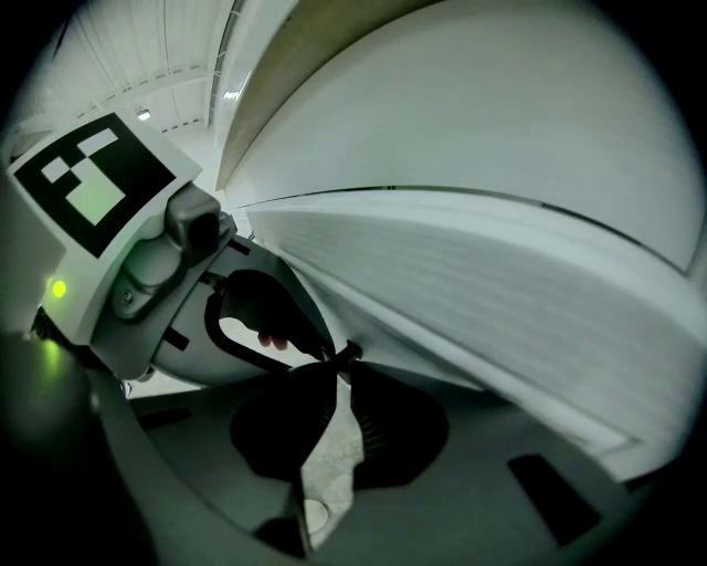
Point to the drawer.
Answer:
(498, 297)

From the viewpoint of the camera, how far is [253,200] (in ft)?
0.898

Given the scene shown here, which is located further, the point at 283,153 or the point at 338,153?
the point at 283,153

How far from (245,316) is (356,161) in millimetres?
136

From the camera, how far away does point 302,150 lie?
0.113 meters

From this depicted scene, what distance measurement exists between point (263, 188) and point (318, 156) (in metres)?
0.156

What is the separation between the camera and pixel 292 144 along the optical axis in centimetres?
11.6

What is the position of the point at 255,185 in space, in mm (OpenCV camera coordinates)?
(-153, -159, 229)

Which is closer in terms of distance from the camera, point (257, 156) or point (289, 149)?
point (289, 149)

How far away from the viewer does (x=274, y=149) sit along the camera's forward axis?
0.141 metres

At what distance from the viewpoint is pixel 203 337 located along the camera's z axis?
65mm

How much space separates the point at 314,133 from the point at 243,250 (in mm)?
97

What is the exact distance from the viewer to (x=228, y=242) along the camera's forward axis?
0.311 feet

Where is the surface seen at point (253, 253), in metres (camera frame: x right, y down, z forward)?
(-0.067, -0.020, 0.106)

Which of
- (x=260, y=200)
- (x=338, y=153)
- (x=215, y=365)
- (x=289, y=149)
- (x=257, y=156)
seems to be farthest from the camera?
(x=260, y=200)

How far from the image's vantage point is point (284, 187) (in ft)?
0.537

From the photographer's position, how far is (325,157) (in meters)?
0.100

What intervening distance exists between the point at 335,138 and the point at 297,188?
0.240 feet
